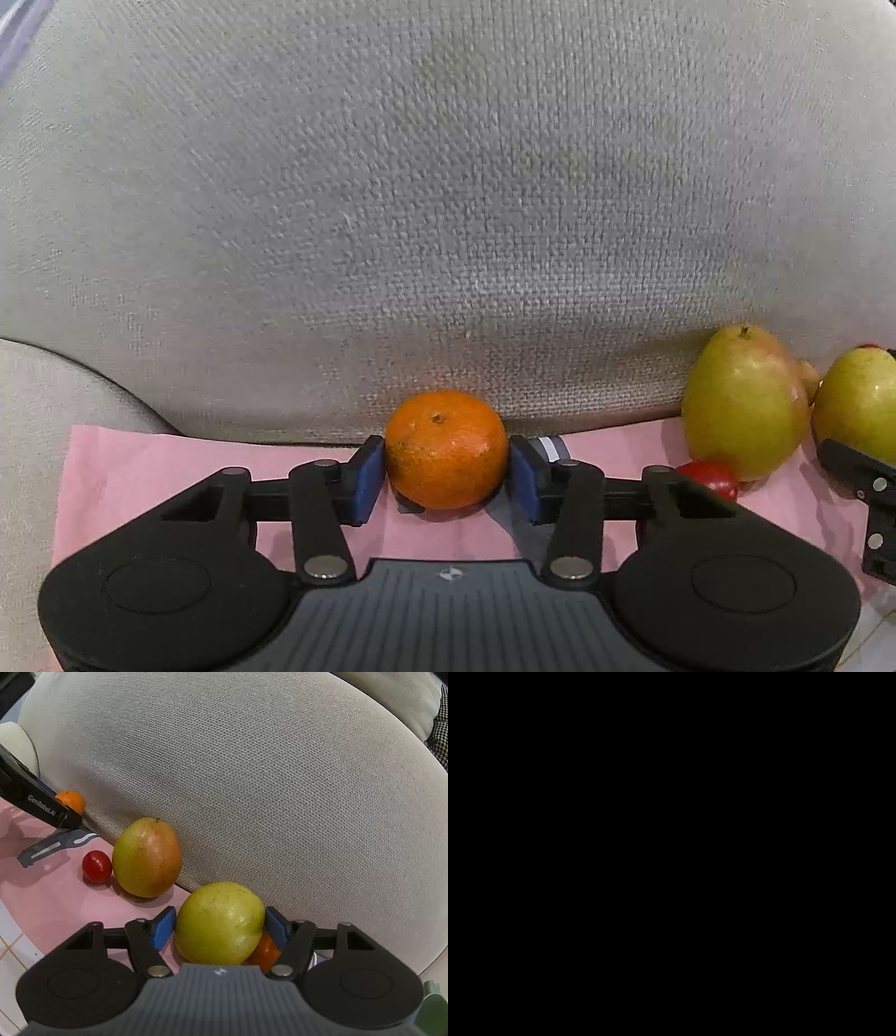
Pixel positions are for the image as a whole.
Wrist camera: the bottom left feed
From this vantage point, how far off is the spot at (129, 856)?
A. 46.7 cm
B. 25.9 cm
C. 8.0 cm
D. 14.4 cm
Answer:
D
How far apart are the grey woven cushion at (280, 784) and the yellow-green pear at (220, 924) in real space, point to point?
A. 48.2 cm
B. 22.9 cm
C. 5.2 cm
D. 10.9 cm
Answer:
D
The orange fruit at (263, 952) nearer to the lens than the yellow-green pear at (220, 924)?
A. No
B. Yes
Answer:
A
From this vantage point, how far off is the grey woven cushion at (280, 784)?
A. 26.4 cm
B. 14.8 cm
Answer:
B
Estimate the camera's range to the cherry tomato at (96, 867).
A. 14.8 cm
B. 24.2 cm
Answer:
A
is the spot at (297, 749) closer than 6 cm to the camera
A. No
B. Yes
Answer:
A
